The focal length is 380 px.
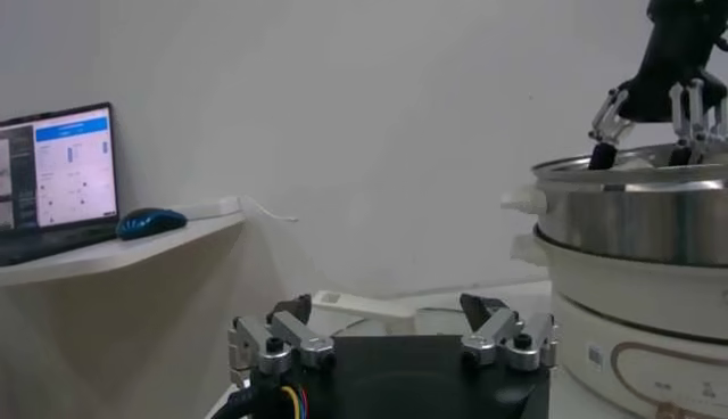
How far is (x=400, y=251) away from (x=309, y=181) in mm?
213

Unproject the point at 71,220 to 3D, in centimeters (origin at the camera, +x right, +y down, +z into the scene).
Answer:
(-54.5, 0.9, 69.1)

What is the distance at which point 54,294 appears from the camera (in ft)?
2.550

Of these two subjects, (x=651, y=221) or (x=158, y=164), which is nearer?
(x=651, y=221)

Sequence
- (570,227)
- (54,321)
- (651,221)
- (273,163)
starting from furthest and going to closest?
(54,321) > (273,163) > (570,227) > (651,221)

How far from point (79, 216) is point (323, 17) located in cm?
57.6

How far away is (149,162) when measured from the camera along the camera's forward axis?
715 millimetres

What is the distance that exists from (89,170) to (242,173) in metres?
0.285

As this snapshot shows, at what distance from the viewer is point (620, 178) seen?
294mm

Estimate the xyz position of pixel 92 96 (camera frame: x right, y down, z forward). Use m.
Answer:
(-0.515, -0.226, 0.705)

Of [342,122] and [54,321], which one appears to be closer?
[342,122]

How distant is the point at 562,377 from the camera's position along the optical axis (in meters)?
0.389

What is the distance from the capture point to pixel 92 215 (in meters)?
0.686

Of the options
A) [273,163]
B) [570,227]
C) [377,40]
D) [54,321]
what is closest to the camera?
[570,227]

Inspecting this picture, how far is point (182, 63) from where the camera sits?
0.681 meters

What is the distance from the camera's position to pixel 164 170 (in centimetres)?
71.4

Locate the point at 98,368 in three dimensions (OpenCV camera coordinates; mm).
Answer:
(-573, 328, 801)

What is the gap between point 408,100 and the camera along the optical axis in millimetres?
659

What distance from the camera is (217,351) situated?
77.0 cm

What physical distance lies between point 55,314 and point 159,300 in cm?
24.2

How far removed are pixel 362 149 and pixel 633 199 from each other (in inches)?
18.05

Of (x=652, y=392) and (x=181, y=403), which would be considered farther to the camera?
(x=181, y=403)

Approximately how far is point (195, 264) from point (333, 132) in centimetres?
37.9
